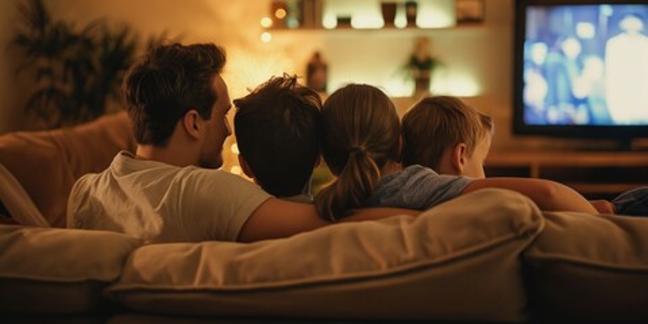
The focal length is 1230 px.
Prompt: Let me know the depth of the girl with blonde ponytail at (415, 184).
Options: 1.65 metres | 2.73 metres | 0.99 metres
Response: 2.73 metres

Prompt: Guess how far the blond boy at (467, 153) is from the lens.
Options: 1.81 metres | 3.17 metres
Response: 3.17 metres

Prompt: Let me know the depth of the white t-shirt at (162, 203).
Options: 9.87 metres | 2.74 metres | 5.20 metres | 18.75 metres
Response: 2.74 metres

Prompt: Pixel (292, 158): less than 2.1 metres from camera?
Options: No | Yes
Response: No

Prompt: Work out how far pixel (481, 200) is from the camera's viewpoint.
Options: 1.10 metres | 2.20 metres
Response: 2.20 metres

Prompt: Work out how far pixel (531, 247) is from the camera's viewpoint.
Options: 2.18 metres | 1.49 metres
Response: 2.18 metres

